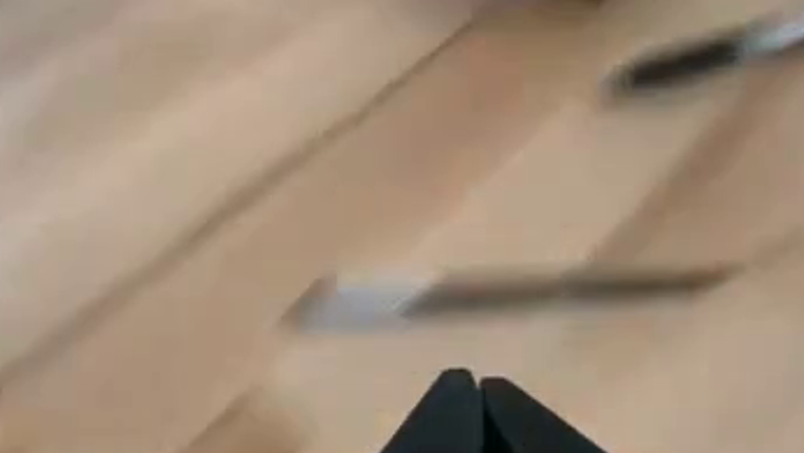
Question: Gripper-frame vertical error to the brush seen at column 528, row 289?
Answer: 2.4 centimeters down.

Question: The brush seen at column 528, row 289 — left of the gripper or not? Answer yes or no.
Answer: No.

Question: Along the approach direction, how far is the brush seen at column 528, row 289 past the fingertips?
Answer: 11.2 centimeters.

